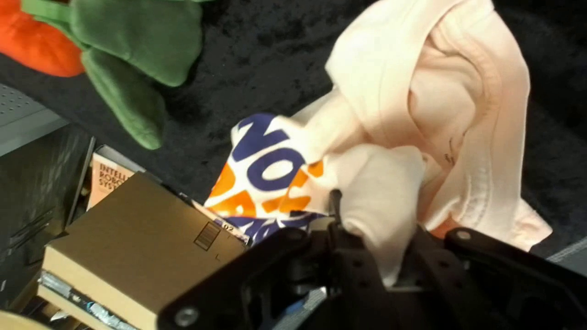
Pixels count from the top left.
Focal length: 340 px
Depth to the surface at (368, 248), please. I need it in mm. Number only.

117

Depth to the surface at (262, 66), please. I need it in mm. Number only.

253

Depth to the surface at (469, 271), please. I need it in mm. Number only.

114

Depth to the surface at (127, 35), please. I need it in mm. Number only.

215

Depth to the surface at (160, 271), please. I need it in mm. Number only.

675

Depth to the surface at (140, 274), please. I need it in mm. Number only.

649

